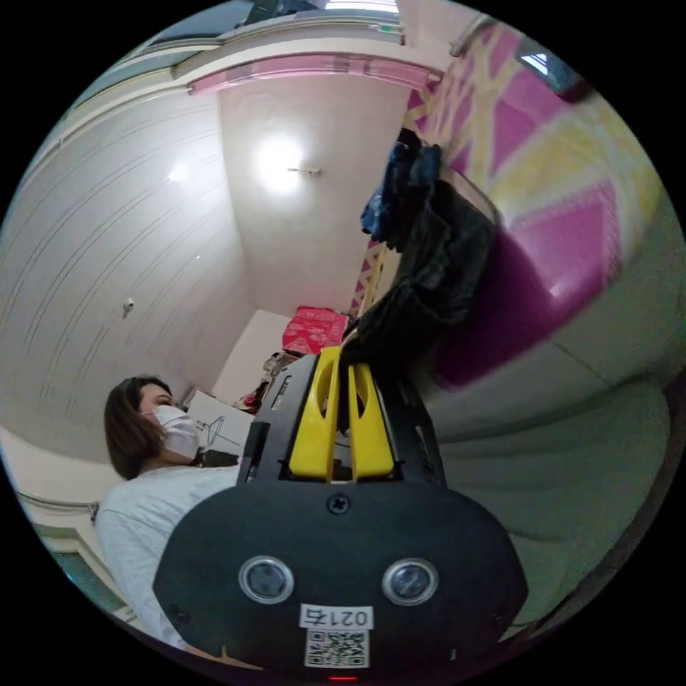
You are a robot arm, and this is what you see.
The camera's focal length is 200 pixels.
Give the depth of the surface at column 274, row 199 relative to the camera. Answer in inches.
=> I'd estimate 82.2 in.
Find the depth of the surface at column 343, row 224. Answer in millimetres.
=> Depth: 2264 mm.
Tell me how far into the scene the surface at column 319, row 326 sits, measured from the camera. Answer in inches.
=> It's about 145.3 in away.
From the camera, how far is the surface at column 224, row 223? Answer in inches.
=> Approximately 86.6 in.
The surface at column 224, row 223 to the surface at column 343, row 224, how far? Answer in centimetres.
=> The distance is about 166.8 cm.
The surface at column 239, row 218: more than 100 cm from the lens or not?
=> yes
